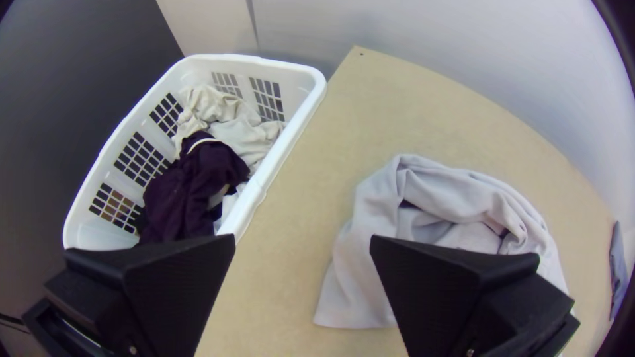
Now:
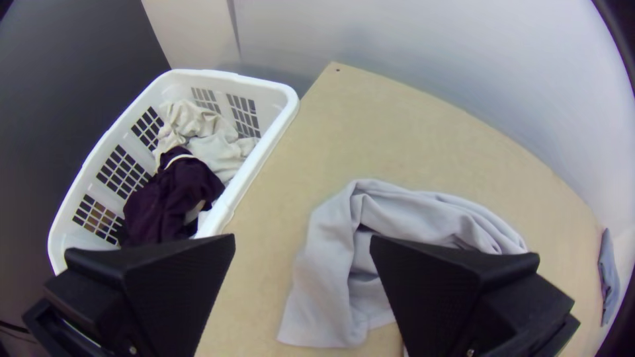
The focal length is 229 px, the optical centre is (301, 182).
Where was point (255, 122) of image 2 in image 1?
[279, 106]
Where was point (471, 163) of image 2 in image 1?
[493, 147]
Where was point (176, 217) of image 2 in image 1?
[200, 202]
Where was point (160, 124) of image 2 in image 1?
[179, 110]
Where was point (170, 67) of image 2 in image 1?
[184, 55]
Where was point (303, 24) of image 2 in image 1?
[322, 9]
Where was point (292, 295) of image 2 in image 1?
[329, 275]
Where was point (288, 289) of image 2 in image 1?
[324, 269]
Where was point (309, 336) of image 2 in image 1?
[345, 317]
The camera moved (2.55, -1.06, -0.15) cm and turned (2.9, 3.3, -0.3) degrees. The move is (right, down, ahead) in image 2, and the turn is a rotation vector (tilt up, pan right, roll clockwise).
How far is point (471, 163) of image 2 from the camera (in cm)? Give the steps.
Same point in image 1: (493, 147)
Lens distortion: too large to triangulate
Depth by eye ≈ 29.2 cm
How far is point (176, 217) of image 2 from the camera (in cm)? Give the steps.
Same point in image 1: (200, 202)
Lens distortion: too large to triangulate
Depth by eye ≈ 35.3 cm
